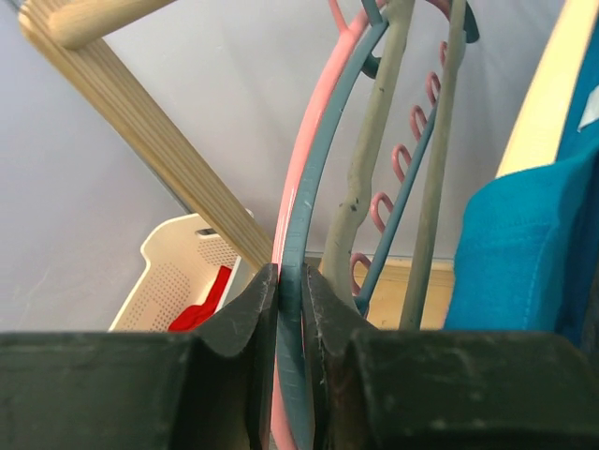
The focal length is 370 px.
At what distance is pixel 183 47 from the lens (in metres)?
0.538

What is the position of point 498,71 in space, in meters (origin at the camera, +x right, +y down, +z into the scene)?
(0.225, -0.174, 0.402)

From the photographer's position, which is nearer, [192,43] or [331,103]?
[331,103]

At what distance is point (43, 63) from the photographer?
0.597 meters

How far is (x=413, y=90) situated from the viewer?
18.37 inches

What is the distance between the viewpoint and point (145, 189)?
2.505 ft

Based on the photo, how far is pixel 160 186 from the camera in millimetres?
794

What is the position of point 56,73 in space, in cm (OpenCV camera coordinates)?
(-40.1, -26.2, 61.4)

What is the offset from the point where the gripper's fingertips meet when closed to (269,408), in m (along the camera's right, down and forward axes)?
(-0.005, 0.034, -0.044)

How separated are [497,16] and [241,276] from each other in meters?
0.460

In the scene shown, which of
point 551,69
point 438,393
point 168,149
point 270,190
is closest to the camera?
point 438,393

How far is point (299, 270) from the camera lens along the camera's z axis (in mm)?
138

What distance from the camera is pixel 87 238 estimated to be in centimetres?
66.7

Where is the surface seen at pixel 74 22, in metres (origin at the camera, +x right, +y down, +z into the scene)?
(-0.164, -0.154, 0.272)

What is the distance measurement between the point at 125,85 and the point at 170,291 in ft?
1.747

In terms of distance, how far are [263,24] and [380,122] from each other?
1.199ft

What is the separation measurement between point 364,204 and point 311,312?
7.8 centimetres

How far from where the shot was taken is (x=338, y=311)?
9.5 cm

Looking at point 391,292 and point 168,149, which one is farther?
point 391,292

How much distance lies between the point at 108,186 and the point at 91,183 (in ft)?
0.107

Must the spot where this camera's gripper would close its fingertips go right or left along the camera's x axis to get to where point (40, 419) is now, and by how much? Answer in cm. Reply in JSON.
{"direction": "left", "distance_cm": 1.9}

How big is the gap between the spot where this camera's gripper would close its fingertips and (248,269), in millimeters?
458

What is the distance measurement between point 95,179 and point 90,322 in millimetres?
263

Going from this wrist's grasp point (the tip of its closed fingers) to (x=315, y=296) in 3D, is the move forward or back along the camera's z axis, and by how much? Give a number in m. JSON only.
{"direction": "back", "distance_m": 0.043}

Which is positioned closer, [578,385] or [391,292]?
[578,385]

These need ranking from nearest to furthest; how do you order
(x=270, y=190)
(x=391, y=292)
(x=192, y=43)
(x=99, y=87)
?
(x=99, y=87) < (x=192, y=43) < (x=391, y=292) < (x=270, y=190)

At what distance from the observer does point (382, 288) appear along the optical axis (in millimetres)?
667
